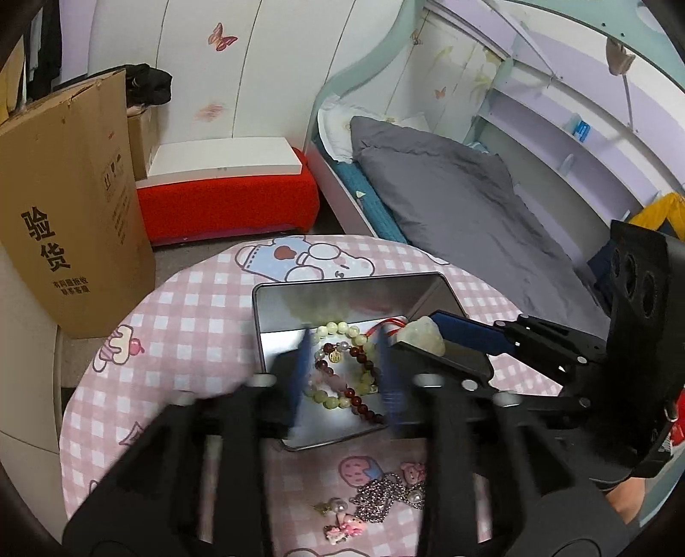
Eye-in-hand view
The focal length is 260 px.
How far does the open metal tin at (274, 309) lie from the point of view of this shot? 6.6 in
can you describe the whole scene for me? a round table with a pink checked, cartoon-print cloth has a shiny metal tray of beaded bracelets on it, with a silver chain and charms lying nearby. black gripper parts reach in from the bottom and the right. behind the table are a bed with grey bedding, a red seat with a white board on top, and a big cardboard box.
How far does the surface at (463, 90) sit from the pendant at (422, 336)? 68.0 in
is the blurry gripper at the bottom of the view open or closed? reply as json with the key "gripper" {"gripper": "open"}
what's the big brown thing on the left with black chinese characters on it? it's a large cardboard box.
